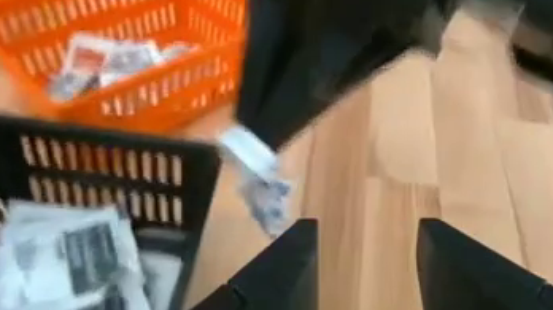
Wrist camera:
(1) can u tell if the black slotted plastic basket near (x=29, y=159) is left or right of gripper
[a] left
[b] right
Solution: a
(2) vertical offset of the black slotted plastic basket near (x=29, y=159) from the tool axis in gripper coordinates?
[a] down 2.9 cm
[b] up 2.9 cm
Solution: a
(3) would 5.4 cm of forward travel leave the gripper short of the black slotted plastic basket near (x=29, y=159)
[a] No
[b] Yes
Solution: b
